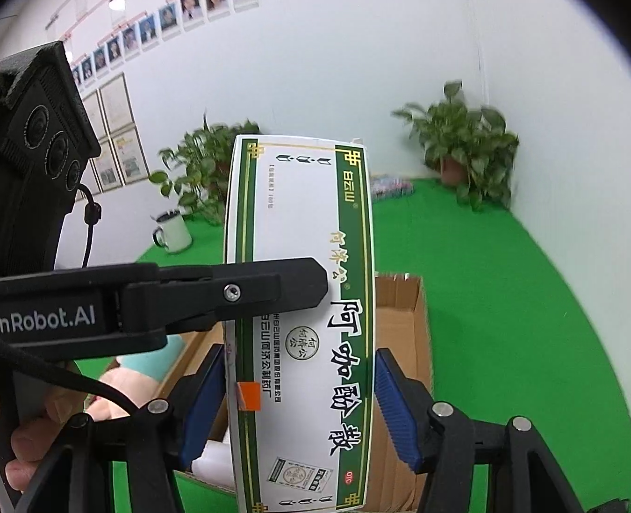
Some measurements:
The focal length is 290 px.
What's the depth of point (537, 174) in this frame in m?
0.638 metres
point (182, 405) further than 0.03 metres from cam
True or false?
True
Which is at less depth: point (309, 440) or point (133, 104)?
Point (309, 440)
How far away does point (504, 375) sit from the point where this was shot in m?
0.335 metres
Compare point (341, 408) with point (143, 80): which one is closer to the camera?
Point (341, 408)
